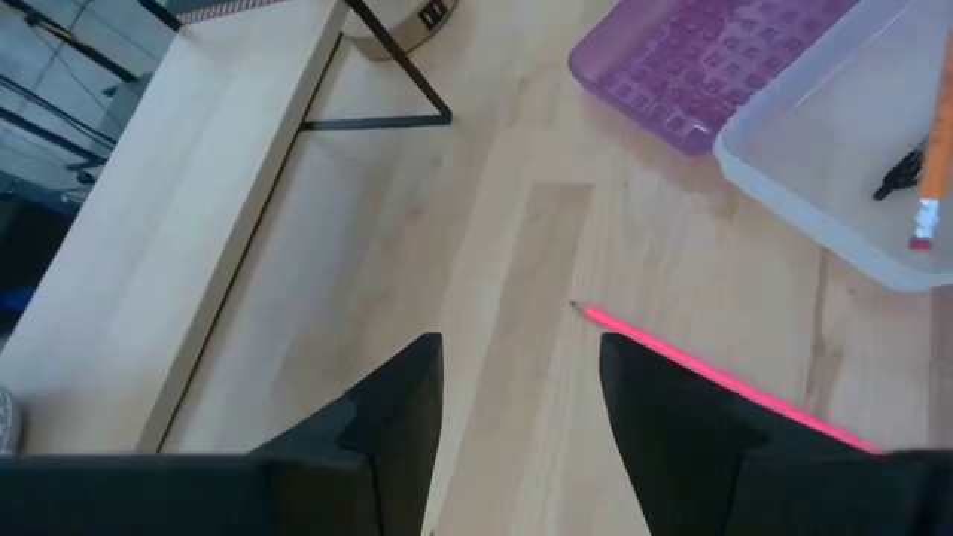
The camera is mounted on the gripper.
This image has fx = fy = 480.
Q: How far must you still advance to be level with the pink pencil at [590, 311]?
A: 7.3 in
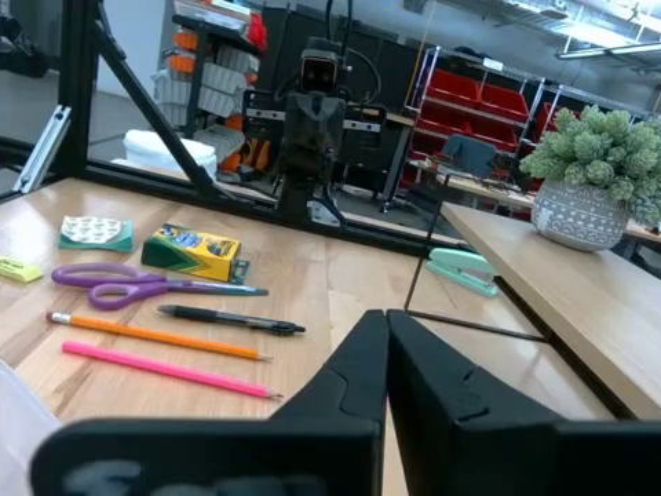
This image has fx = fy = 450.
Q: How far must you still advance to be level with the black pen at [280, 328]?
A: 11.2 in
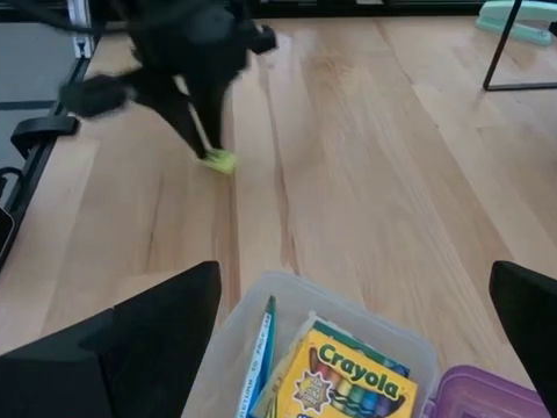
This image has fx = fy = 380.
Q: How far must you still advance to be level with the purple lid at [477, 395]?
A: 3.2 in
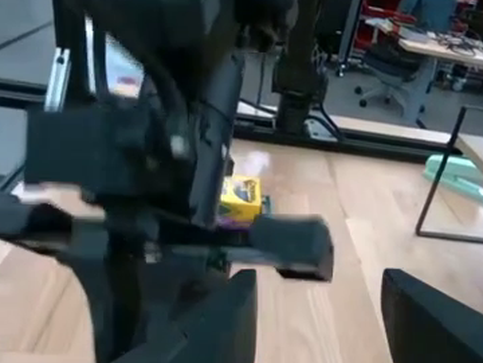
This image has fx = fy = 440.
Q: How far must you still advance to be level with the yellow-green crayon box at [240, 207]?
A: 15.6 in
